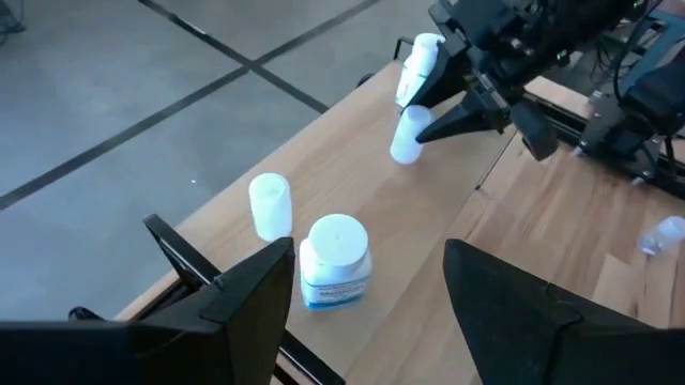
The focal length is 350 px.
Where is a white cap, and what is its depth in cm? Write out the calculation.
Location: (270, 187)
Edges: (250, 209), (291, 204)
Span in the image = √((291 − 250)² + (209 − 204)²) = 41 px
Real span ≈ 3.3 cm
Depth = focal length × real span / span in the image = 350 × 3.3 / 41 = 28.2 cm
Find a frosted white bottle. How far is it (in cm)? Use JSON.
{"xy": [336, 266], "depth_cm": 21.9}
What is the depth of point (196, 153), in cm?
165.4
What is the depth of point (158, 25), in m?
2.296
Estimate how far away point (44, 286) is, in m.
1.225
